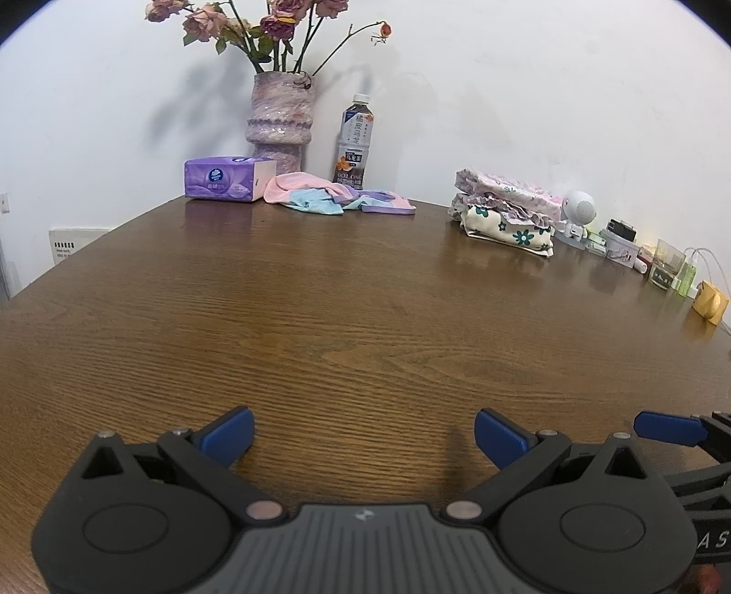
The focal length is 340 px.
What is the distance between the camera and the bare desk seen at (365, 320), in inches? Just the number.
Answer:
10
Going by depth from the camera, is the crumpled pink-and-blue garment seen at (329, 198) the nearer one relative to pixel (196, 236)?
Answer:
No.
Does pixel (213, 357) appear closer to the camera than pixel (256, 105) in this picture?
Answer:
Yes.
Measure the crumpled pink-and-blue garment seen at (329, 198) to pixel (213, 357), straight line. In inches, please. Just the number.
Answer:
16
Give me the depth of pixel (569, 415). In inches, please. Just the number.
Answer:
8
